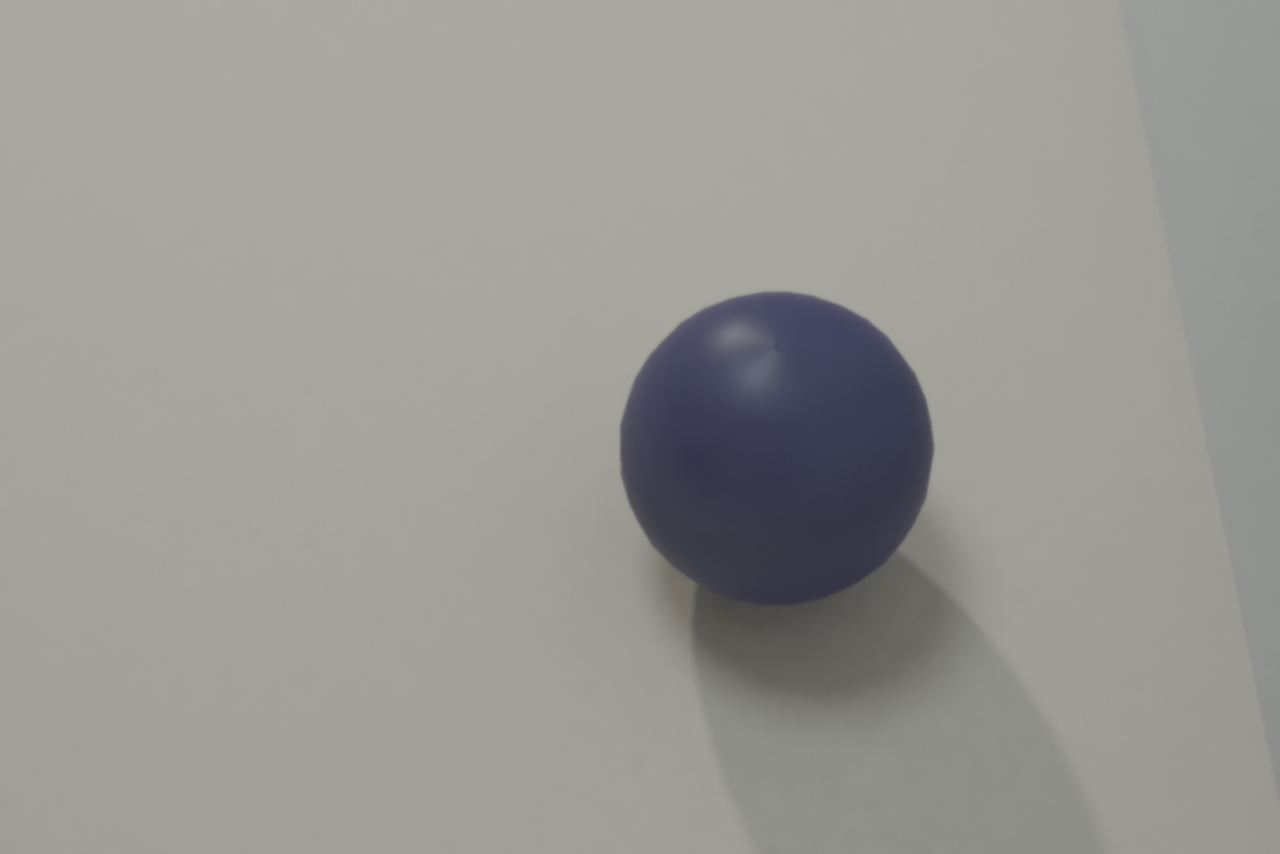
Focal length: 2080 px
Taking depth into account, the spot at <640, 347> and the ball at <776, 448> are 72 mm apart.
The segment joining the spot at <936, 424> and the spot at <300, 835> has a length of 124 mm.
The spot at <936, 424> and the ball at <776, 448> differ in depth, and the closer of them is the ball at <776, 448>.
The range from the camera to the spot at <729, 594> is 309 mm.
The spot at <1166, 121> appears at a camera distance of 373 mm.
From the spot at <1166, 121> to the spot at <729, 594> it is 130 mm.
